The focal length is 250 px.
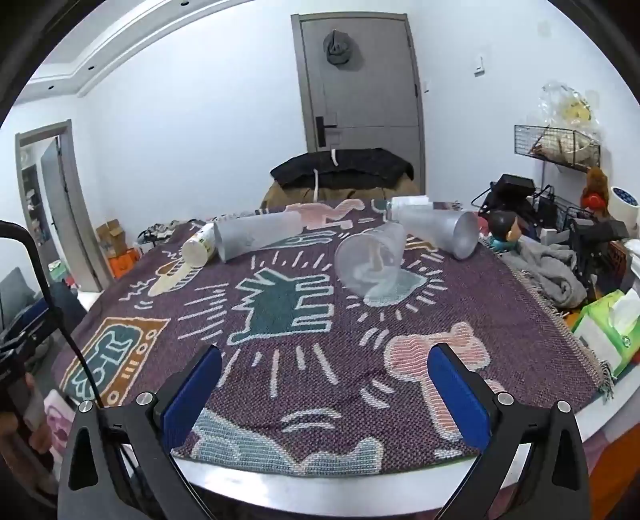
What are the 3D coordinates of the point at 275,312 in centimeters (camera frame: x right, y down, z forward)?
(-6.4, 4.9, 32.1)

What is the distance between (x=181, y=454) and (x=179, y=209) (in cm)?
221.9

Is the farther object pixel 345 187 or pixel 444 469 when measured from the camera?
pixel 345 187

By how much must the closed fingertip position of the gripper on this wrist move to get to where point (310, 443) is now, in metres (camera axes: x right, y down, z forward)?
(-0.012, 0.098, 0.035)

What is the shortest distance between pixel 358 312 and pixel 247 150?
5.883 ft

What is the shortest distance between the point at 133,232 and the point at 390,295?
268.7 cm

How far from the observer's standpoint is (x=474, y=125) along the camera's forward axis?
34.40 inches

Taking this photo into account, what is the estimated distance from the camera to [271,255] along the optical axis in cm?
47.2

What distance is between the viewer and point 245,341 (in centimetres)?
27.5

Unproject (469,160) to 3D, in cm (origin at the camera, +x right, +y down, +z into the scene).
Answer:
(76.1, -60.3, 103.2)

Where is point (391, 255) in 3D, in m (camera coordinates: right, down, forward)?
(0.086, -0.025, 0.305)

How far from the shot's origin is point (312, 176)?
805 mm

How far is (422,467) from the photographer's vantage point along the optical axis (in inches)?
5.26

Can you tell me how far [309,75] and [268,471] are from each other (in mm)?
1988

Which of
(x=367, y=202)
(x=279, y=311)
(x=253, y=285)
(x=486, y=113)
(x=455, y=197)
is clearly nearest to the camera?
(x=279, y=311)

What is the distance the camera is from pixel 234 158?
5.510 ft

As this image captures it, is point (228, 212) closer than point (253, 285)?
No

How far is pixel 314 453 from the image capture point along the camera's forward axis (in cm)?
15.6

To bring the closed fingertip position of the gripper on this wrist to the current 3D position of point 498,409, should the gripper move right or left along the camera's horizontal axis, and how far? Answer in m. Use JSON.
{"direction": "right", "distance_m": 0.057}

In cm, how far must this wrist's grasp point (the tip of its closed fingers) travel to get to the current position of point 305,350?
13.7

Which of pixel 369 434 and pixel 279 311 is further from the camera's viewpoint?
pixel 279 311

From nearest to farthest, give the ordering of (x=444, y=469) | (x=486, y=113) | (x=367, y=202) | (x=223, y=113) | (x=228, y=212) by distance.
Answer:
1. (x=444, y=469)
2. (x=367, y=202)
3. (x=486, y=113)
4. (x=223, y=113)
5. (x=228, y=212)

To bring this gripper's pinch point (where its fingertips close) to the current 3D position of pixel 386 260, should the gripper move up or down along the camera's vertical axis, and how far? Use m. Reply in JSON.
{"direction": "up", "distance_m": 0.056}

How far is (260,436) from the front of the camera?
0.561 feet

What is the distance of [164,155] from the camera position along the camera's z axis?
5.314 ft

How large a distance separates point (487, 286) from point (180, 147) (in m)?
2.215

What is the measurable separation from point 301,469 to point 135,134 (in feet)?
8.552
